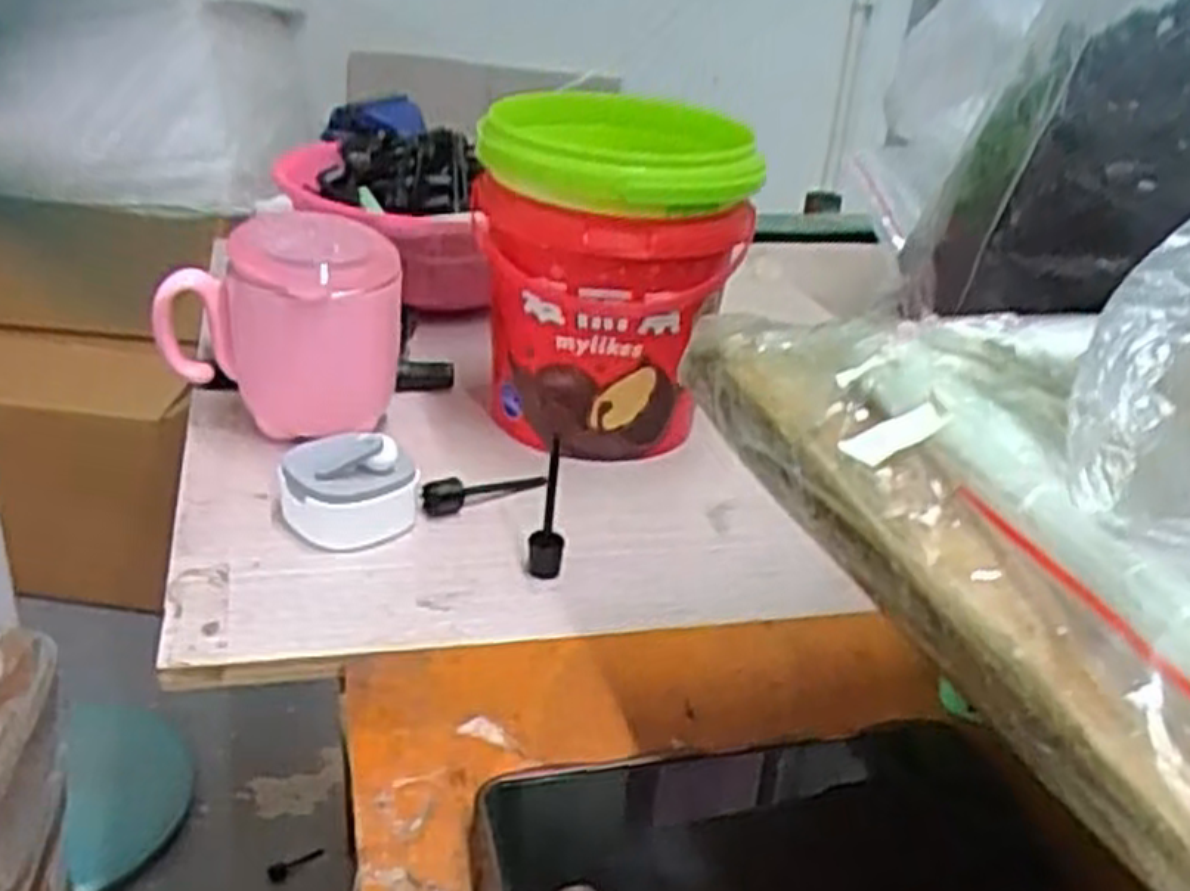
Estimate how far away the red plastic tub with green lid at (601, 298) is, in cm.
57.8
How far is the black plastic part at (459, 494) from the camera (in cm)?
52.6
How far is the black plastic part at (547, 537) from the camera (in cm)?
46.4
